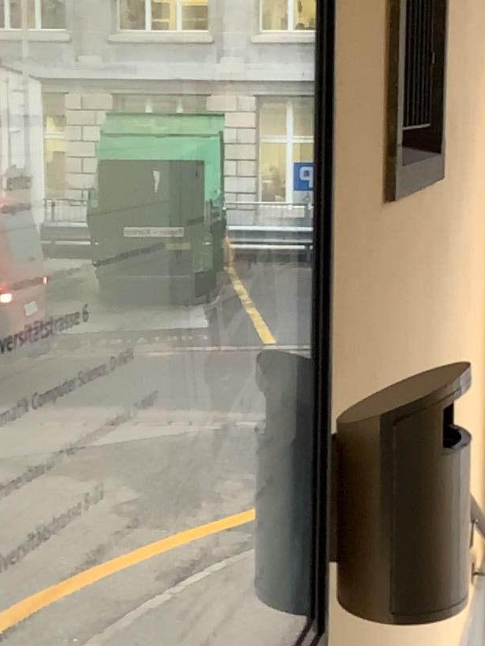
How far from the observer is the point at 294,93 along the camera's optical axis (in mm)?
1316

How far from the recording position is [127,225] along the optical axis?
2.99ft

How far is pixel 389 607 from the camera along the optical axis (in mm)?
1667

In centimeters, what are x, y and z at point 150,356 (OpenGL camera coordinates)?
(-7, -2, -97)

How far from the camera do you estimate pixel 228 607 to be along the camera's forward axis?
1.22m

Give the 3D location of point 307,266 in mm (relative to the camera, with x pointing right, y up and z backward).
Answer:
(71, 63, -1406)

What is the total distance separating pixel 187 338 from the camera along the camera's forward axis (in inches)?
41.2

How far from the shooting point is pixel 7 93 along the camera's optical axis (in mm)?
724

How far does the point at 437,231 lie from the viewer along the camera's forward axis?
9.01 ft

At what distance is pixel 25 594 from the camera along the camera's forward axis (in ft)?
2.57

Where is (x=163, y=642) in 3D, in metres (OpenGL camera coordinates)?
(-0.06, -0.25, -1.03)

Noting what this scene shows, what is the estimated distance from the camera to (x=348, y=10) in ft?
5.81
